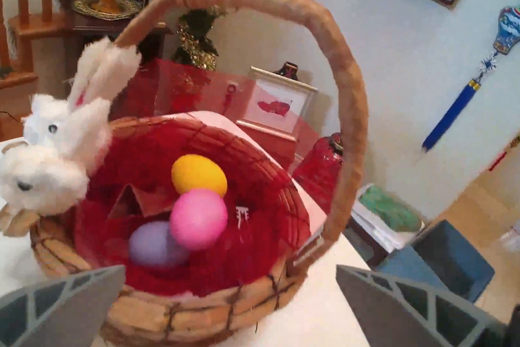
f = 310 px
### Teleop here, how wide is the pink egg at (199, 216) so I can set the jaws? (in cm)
About 3.8 cm

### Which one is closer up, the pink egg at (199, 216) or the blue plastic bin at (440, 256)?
The pink egg

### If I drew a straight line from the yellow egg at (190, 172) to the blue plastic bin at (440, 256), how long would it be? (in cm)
About 155.1 cm

